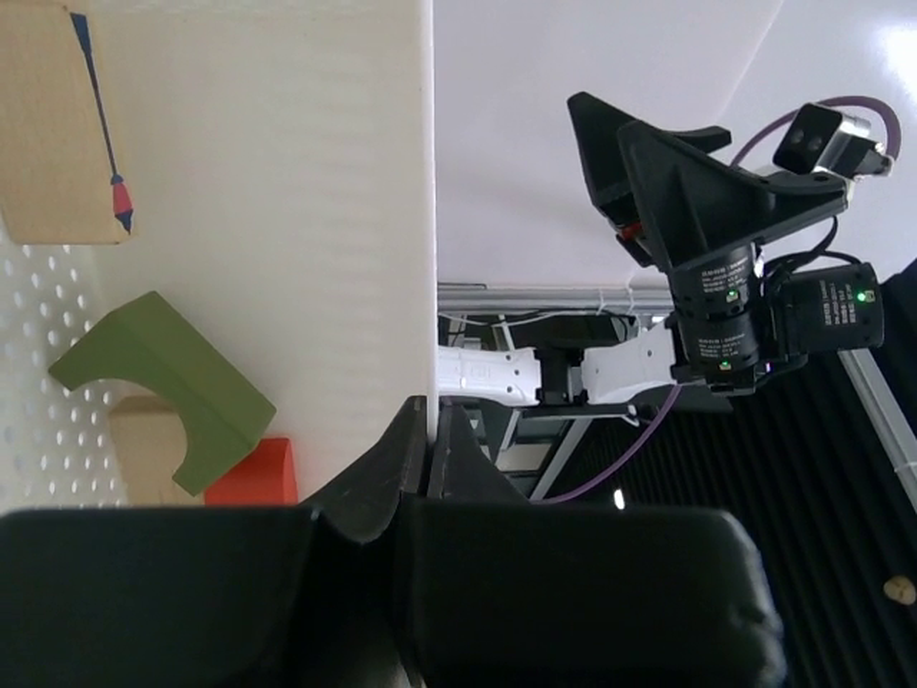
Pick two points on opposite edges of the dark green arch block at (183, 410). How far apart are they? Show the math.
Physical size: about 6.8 cm
Edge pixels: (95, 325), (237, 463)
Size in pixels = sqrt((237 - 95)^2 + (463 - 325)^2) = 198 px
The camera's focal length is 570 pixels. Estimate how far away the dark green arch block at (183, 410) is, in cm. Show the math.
Distance = focal length * physical size / size in pixels = 570 * 6.8 / 198 = 19.6 cm
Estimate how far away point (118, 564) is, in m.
0.03
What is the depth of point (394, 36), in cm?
17.2
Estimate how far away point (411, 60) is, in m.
0.17
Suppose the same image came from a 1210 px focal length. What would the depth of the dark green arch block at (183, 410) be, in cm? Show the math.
Distance = focal length * physical size / size in pixels = 1210 * 6.8 / 198 = 41.6 cm
